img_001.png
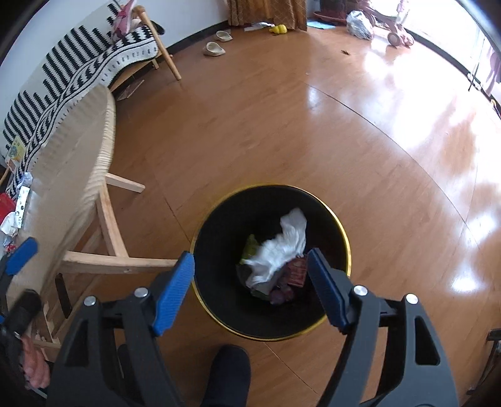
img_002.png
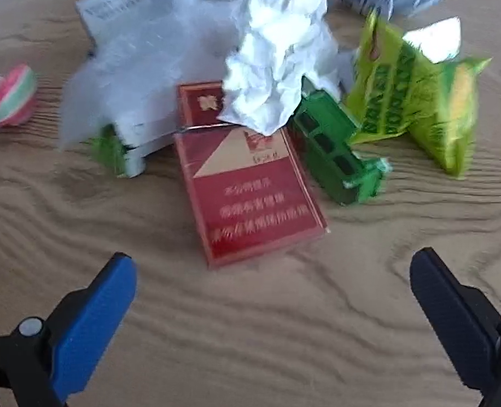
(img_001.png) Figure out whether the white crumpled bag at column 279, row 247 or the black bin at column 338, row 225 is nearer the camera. The black bin.
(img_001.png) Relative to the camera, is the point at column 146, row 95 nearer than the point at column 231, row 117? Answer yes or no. No.
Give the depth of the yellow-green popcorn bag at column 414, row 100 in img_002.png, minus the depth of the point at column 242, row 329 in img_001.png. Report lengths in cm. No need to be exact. -10 centimeters.
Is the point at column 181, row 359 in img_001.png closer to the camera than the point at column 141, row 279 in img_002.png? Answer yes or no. No.
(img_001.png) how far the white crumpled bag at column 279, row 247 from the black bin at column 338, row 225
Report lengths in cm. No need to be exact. 11 centimeters.
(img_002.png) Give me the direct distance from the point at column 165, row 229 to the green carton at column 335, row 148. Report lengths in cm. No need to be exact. 10 centimeters.
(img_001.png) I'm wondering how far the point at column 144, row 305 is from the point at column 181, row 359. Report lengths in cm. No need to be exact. 62 centimeters.
